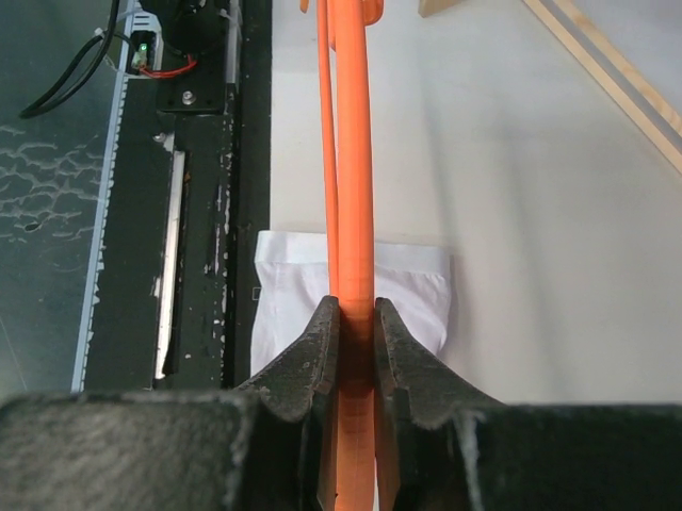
Find the distance between the spot at <588, 52> and the camera.
About 0.547 m
The spot at <482, 215> vs the spot at <23, 438>: is the first one nearer the camera?
No
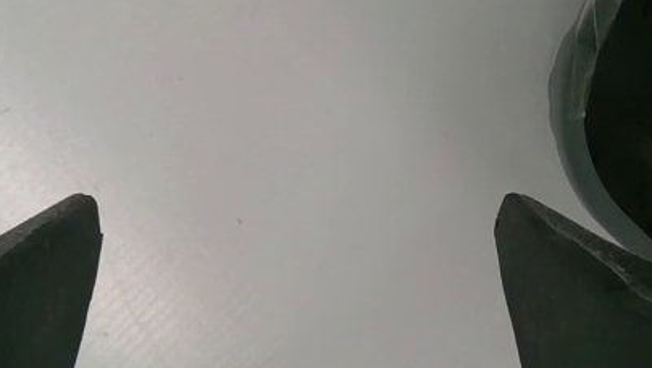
Find the distance between the spot at <244, 297> and the camera.
About 0.309 m
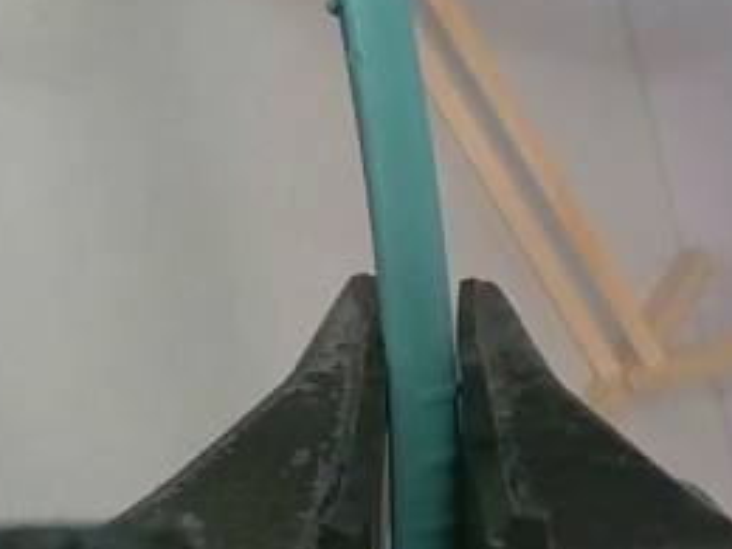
Find the distance between the spot at <617, 451> and the camera.
About 0.092 m
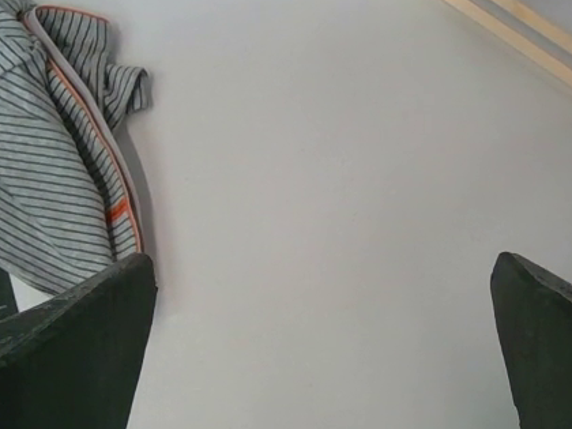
Find the distance between the spot at <22, 350> and the camera.
About 0.089 m
